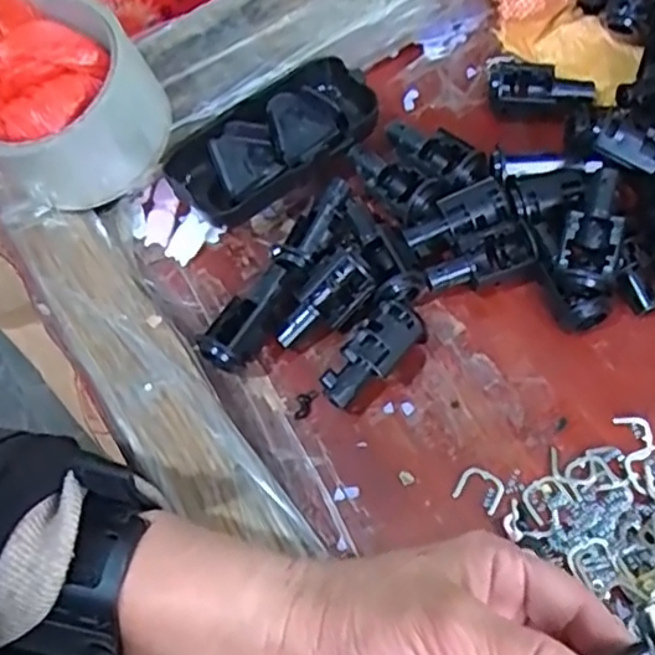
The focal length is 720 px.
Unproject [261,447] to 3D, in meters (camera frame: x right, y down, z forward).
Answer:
(-0.029, 0.053, 0.319)

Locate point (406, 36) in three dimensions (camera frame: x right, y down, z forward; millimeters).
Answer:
(45, -165, 413)

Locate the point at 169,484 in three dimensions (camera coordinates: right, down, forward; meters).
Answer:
(-0.066, 0.066, 0.302)

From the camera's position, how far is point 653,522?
283 mm

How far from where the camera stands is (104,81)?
326 millimetres

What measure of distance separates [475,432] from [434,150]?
14.8 centimetres

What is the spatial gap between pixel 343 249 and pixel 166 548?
0.487 ft

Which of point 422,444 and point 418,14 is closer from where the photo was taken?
point 422,444

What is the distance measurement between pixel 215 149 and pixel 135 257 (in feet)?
0.221

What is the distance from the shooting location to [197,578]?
9.27 inches

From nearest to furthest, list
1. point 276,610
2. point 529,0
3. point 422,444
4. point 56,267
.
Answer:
point 276,610 → point 422,444 → point 56,267 → point 529,0

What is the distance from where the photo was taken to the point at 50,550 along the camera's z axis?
234 mm

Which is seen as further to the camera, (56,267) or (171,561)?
(56,267)

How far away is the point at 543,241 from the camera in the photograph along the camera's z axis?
0.335 metres

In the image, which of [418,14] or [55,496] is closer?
[55,496]

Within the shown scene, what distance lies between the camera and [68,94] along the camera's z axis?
13.13 inches

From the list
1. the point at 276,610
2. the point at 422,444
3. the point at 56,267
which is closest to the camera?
the point at 276,610

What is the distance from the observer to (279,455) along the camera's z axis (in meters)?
0.315

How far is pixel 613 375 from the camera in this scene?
317 mm

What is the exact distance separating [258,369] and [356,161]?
0.116 m

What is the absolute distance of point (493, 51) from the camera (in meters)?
0.404

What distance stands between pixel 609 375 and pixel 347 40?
0.222 metres

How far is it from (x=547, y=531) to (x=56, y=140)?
0.268 meters
